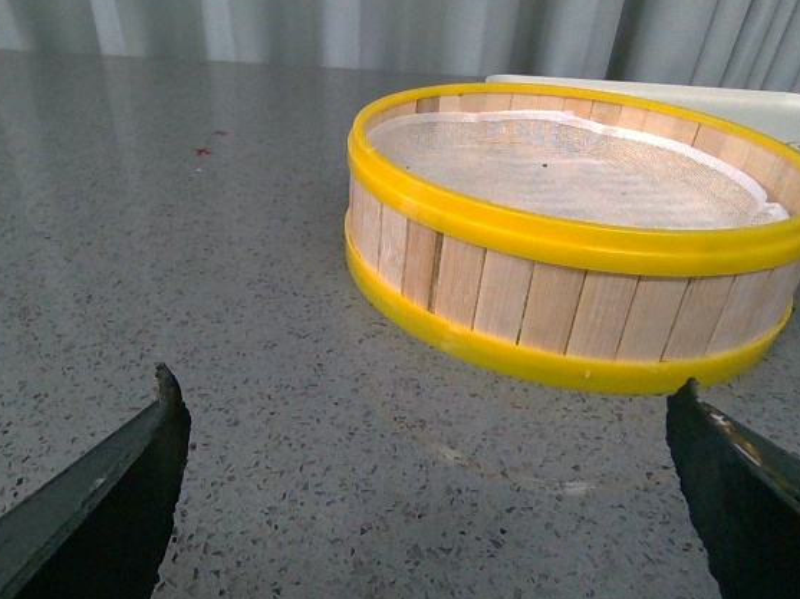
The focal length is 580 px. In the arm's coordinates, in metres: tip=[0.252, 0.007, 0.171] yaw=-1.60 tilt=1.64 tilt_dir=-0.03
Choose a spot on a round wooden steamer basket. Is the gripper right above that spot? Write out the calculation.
Round wooden steamer basket: pixel (552, 300)
Where the gripper would land: below the image
Offset right in the image ≈ 0.057 m
Offset up in the image ≈ 0.100 m
Image right, in the arm's axes = (cos(yaw), sin(yaw)) = (cos(-1.60), sin(-1.60)) = (-0.029, -1.000)
Image up, in the arm's axes = (-sin(yaw), cos(yaw)) = (1.000, -0.029)
Move = offset right × image right + offset up × image up = 0.057 × (-0.029, -1.000) + 0.100 × (1.000, -0.029) = (0.098, -0.060) m
Target = tip + move = (0.252, 0.007) + (0.098, -0.060) = (0.350, -0.053) m
Length of the move = √(0.098² + (-0.060)²) = 0.115 m
Lined up (within 0.02 m)? 0.115 ≥ 0.02, so no
